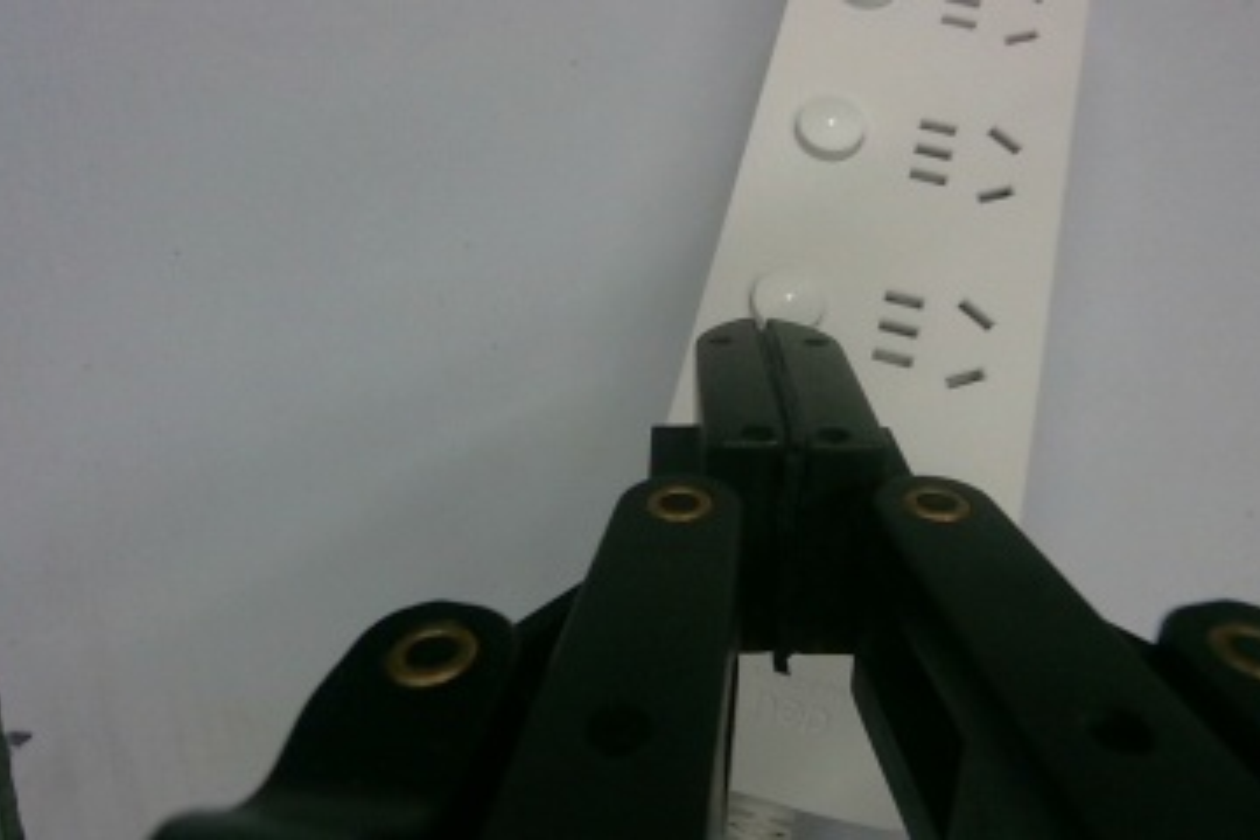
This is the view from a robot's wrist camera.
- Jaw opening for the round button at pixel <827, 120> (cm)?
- 1.5 centimeters.
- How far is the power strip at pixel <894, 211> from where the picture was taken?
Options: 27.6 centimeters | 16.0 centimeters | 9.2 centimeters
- 16.0 centimeters
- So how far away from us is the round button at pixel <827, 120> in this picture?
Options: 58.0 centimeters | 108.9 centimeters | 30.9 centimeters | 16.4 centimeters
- 16.4 centimeters
